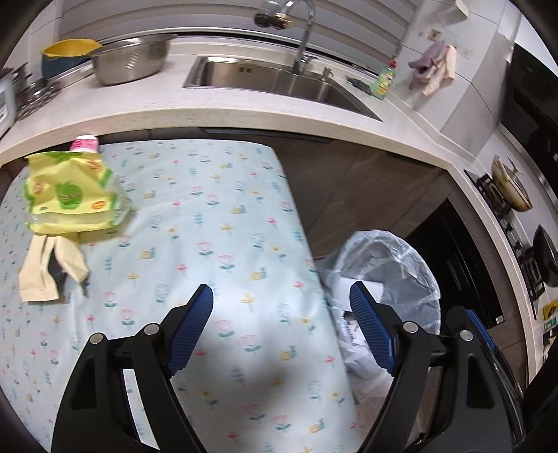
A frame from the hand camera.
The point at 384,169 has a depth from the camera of 23.9 in.
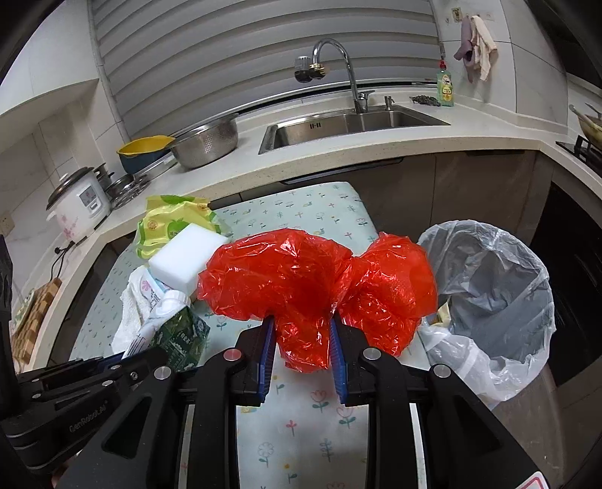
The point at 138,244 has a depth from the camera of 12.4 in.
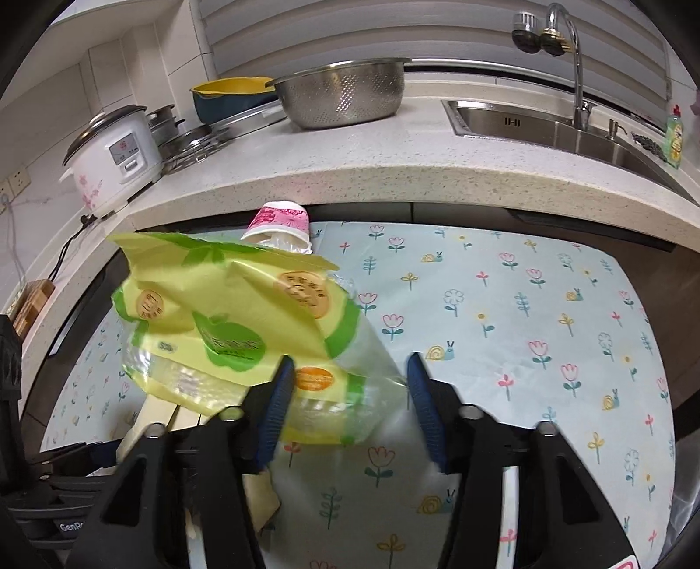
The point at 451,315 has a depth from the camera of 7.4 in.
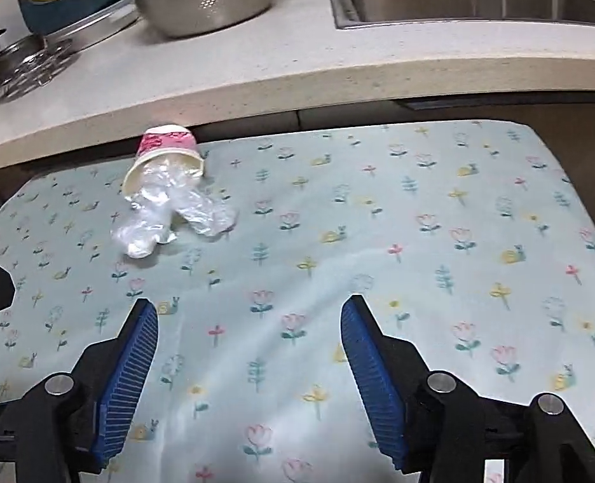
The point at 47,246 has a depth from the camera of 14.1 in.
